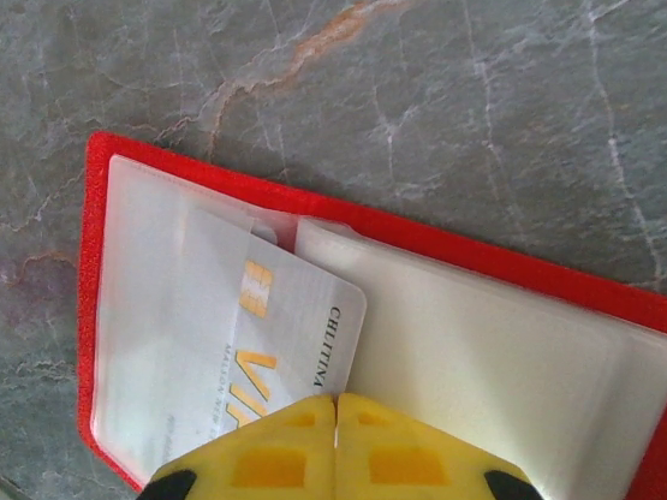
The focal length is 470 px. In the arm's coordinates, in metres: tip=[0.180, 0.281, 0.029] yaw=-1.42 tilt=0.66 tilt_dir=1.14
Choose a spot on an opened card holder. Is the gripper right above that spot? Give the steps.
Opened card holder: at (452, 240)
Going straight down, the gripper lands at: (375, 393)
Error right in the image ≈ 0.019 m
Error up in the image ≈ 0.036 m
Image right, in the arm's axes = (cos(yaw), sin(yaw)) = (cos(-1.42), sin(-1.42)) = (0.150, -0.989)
Image up, in the arm's axes = (-sin(yaw), cos(yaw)) = (0.989, 0.150)
Move = error right * image right + error up * image up = 0.019 * (0.150, -0.989) + 0.036 * (0.989, 0.150) = (0.038, -0.013) m
Goal = tip + move = (0.180, 0.281) + (0.038, -0.013) = (0.218, 0.268) m
Length of the move = sqrt(0.038^2 + (-0.013)^2) = 0.040 m
Lined up (within 0.02 m)? 0.040 >= 0.02, so no
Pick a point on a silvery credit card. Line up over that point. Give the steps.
Silvery credit card: at (228, 333)
Going straight down, the gripper lands at: (375, 393)
Error right in the image ≈ -0.028 m
Error up in the image ≈ 0.013 m
Image right, in the arm's axes = (cos(yaw), sin(yaw)) = (cos(-1.42), sin(-1.42)) = (0.150, -0.989)
Image up, in the arm's axes = (-sin(yaw), cos(yaw)) = (0.989, 0.150)
Move = error right * image right + error up * image up = -0.028 * (0.150, -0.989) + 0.013 * (0.989, 0.150) = (0.009, 0.030) m
Goal = tip + move = (0.180, 0.281) + (0.009, 0.030) = (0.189, 0.311) m
Length of the move = sqrt(0.009^2 + 0.030^2) = 0.031 m
Lined up already (within 0.02 m)? 0.031 >= 0.02, so no
